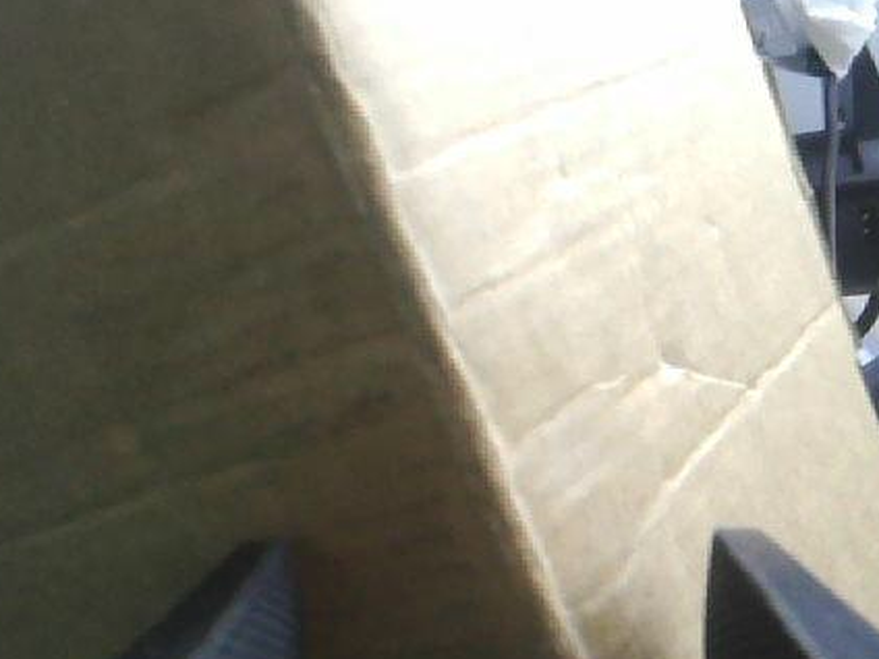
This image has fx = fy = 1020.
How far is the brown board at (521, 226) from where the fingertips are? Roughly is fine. Approximately 5 cm.
